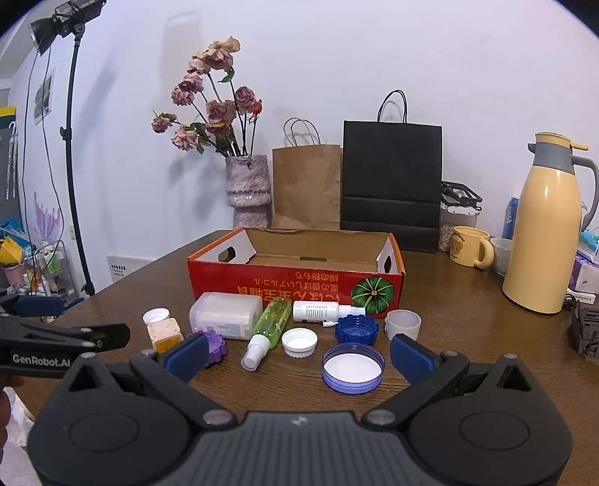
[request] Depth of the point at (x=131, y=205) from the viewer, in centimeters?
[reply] 105.6 cm
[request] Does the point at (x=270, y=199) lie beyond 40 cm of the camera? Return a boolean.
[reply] true
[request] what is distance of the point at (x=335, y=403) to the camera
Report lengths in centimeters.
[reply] 24.4 cm
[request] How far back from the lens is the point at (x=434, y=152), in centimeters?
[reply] 58.0 cm
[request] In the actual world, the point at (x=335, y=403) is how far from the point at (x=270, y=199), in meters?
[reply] 0.669 m
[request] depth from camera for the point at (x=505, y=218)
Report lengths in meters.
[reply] 0.670 m
